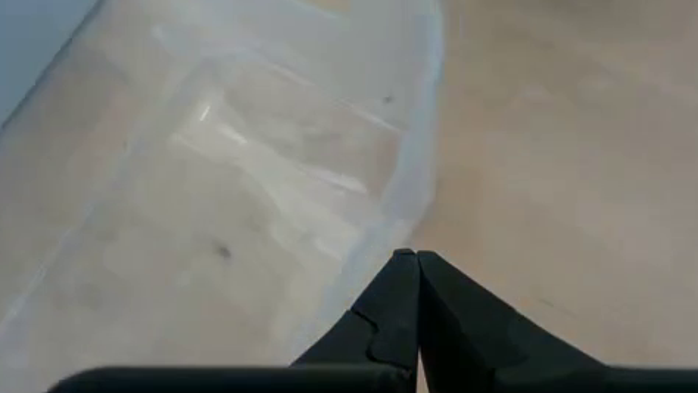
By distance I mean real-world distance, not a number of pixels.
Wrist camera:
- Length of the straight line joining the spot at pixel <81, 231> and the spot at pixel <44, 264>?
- about 0.021m
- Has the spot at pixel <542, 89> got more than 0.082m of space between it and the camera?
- yep
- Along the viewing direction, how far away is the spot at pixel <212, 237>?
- about 0.188m
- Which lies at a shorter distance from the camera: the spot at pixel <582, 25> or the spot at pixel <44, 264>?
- the spot at pixel <582, 25>
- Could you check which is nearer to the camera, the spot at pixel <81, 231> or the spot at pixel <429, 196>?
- the spot at pixel <429, 196>
